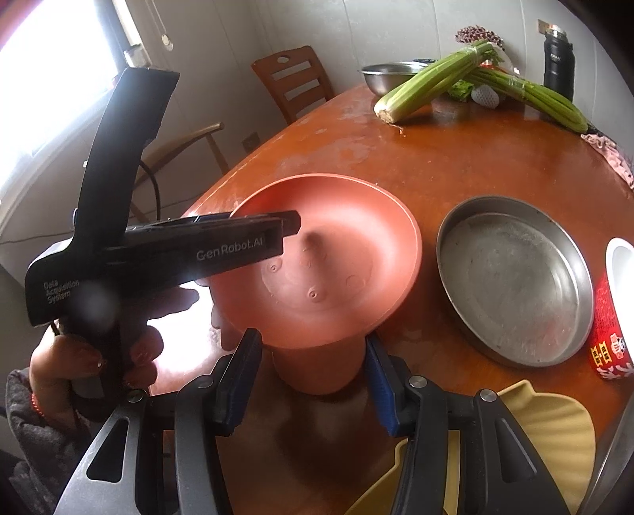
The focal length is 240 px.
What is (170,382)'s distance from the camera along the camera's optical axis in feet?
0.493

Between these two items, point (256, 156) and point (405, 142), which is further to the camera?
point (256, 156)

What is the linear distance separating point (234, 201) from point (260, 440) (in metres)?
0.245

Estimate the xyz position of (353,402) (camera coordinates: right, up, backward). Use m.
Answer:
(0.023, -0.073, -0.121)

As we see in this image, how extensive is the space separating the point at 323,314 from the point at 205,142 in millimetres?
988

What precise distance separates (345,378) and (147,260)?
0.101 metres

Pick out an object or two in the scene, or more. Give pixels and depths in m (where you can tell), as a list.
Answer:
- red paper cup (612, 317)
- smaller terracotta bowl (321, 369): 0.114 m
- steel round pan (515, 281): 0.131 m
- yellow shell-shaped dish (555, 436)
- plate (329, 254): 0.158 m

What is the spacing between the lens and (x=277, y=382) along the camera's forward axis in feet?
0.450

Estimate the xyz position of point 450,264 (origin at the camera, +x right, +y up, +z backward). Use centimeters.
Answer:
(9.6, 0.5, -15.2)

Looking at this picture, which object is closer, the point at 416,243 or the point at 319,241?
the point at 416,243

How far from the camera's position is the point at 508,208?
0.497 ft

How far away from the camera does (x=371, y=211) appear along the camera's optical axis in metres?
0.157

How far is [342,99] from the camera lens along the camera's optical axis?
17.09 inches

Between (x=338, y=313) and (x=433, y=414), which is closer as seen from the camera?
(x=433, y=414)

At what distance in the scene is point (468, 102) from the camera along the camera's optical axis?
34.1cm

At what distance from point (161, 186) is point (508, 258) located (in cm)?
100.3

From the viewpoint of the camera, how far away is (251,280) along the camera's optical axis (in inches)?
6.20

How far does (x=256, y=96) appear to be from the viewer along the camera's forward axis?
3.272ft
